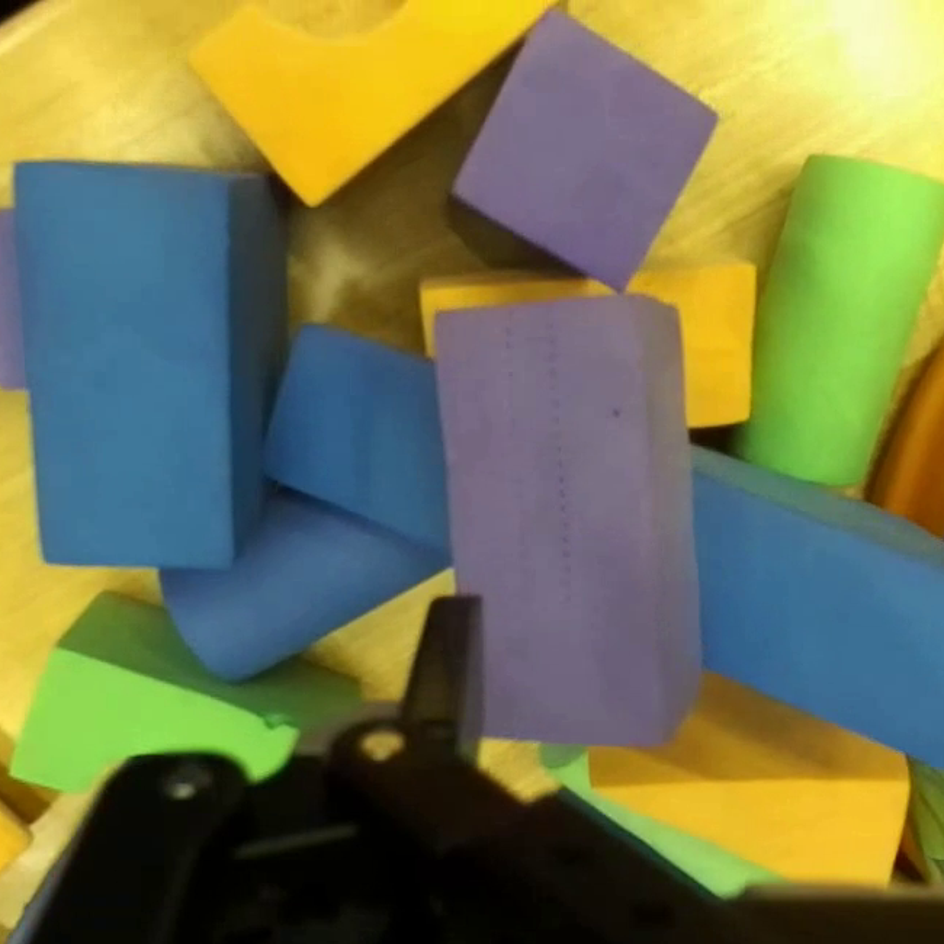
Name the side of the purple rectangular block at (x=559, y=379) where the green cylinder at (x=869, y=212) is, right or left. Right.
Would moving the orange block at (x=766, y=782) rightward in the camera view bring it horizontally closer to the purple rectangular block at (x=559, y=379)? No.
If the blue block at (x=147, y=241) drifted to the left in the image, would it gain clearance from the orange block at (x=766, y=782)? Yes.
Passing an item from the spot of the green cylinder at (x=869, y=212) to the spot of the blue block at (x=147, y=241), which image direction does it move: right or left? Left.
